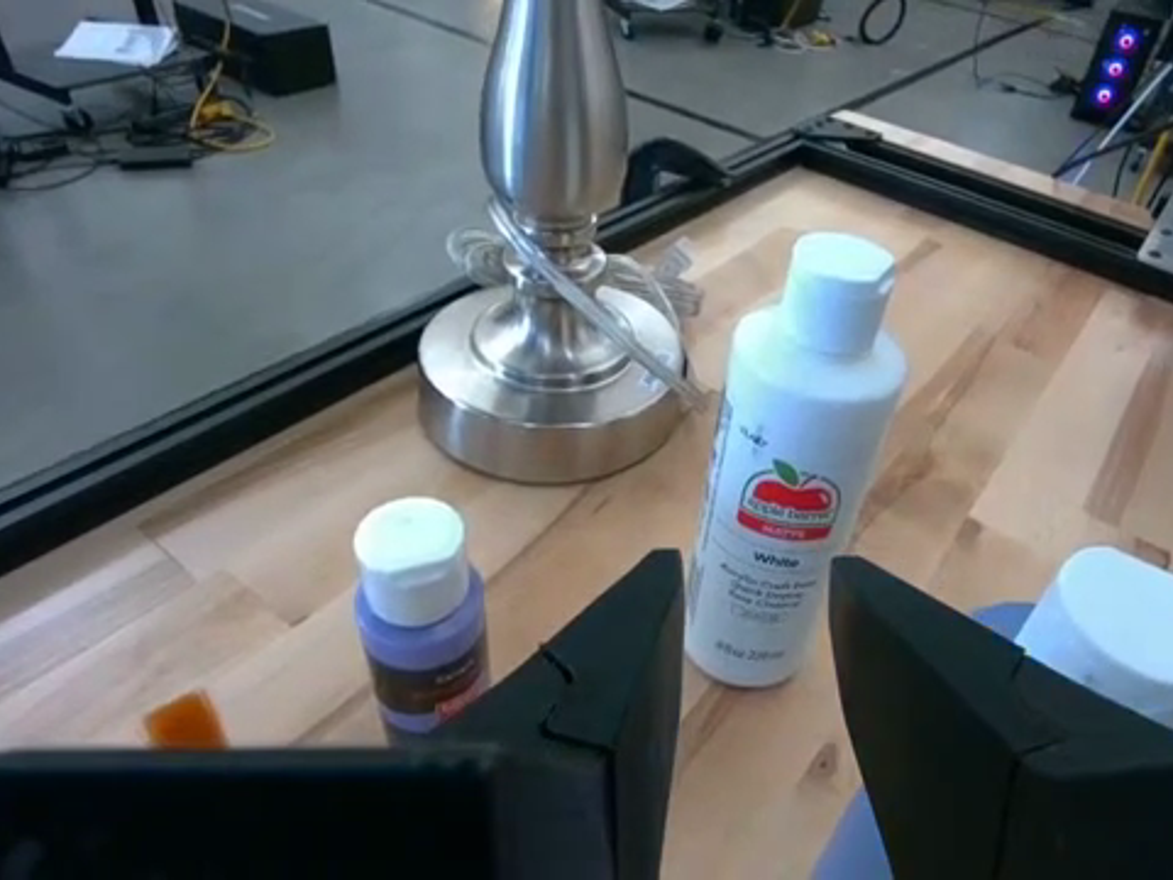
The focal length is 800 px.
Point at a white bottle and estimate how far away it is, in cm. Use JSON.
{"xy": [795, 465], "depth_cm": 21.7}
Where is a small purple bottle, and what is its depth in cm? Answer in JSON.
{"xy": [416, 614], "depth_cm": 19.9}
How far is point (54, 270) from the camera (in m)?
1.87
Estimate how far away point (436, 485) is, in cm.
34.8
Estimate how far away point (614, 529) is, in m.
0.34
